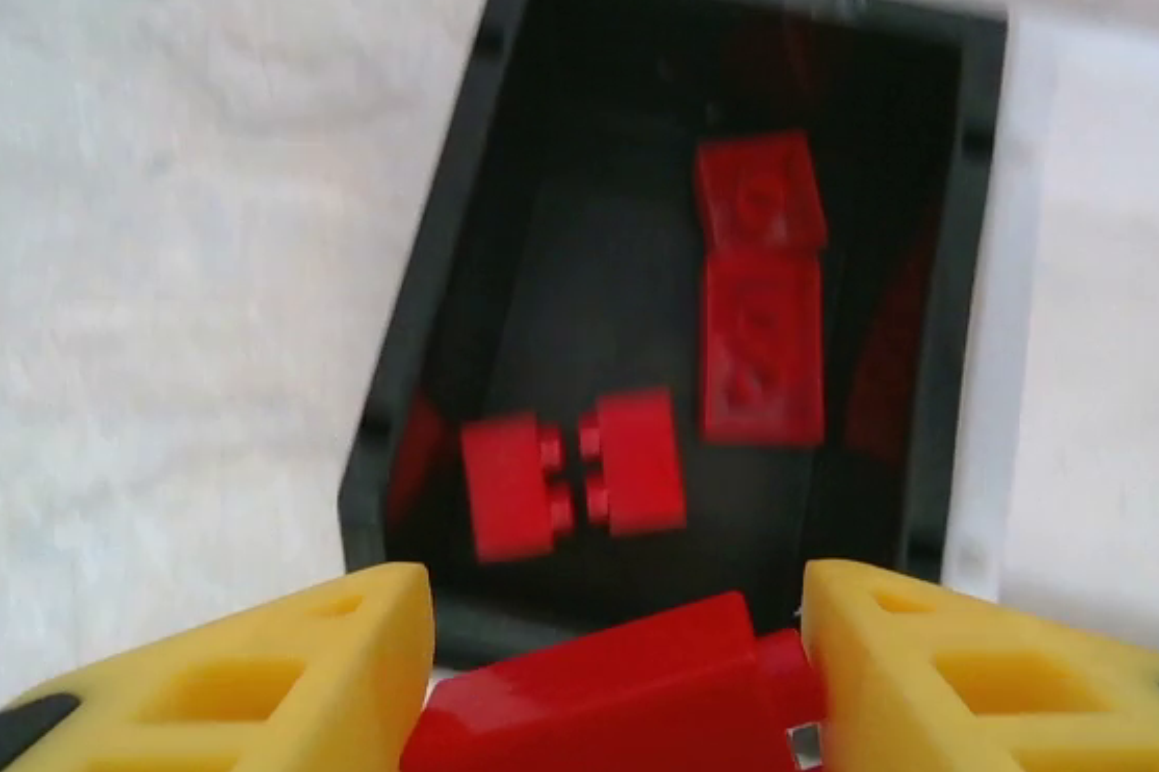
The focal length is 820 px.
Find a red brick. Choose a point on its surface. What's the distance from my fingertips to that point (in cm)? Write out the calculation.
Where the fingertips would meet: at (615, 607), depth: about 9.3 cm
Red brick: at (579, 723), depth: about 7.2 cm
Ahead = object depth - fingertip depth = 7.2 - 9.3 = -2.1 cm
Right of the fingertips: about -0.3 cm
Down from the fingertips: about 0.2 cm
Straight-line distance = sqrt(ahead^2 + right^2 + down^2) = sqrt((-2.1)^2 + (-0.3)^2 + 0.2^2) = 2.1 cm
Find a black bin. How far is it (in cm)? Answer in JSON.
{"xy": [438, 275], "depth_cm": 17.6}
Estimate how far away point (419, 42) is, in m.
0.27
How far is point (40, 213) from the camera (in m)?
0.26
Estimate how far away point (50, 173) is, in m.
0.26
